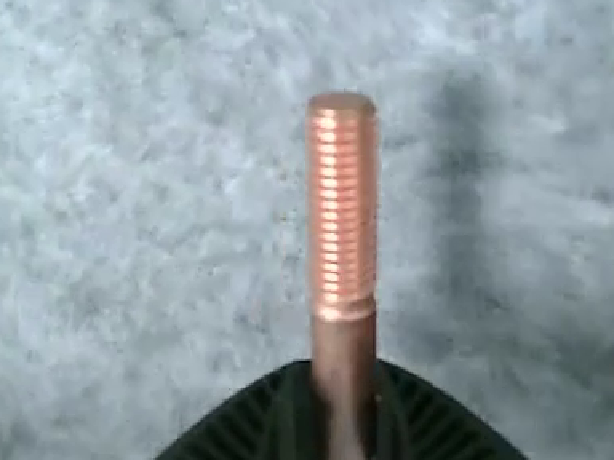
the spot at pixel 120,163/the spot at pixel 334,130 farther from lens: spot at pixel 120,163
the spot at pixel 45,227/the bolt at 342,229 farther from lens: spot at pixel 45,227
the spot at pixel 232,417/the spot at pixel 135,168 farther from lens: spot at pixel 135,168
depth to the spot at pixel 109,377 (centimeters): 16.6
